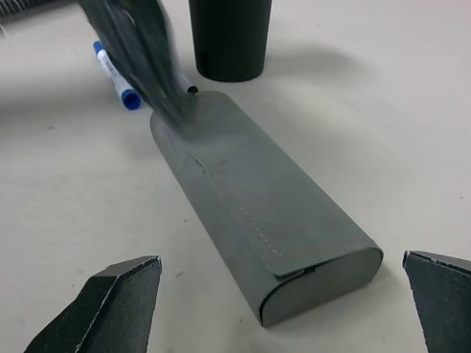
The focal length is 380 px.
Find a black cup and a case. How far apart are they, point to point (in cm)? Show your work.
Black cup: at (230, 35), depth ≈ 26.7 cm
Case: at (269, 222), depth ≈ 15.4 cm
Offset across the image ≈ 13.6 cm
Depth offset = 26.7 − 15.4 = 11.3 cm
Total distance = √(offset across the image² + depth offset²) = √(13.6² + 11.3²) = 17.7 cm
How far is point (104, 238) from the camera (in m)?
0.185
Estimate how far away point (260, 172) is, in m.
0.180
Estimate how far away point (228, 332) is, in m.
0.152
